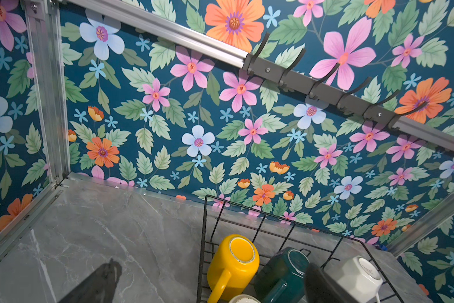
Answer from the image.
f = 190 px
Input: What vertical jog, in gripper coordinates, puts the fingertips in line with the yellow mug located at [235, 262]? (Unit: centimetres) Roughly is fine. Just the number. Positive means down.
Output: 21
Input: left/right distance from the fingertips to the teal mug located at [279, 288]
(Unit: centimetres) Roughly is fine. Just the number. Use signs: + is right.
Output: 13
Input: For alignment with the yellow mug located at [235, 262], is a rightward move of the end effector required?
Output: yes
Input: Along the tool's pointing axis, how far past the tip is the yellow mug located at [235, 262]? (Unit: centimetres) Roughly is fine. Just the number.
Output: 17
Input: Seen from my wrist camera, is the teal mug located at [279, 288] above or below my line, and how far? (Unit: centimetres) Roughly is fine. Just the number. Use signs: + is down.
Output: 25
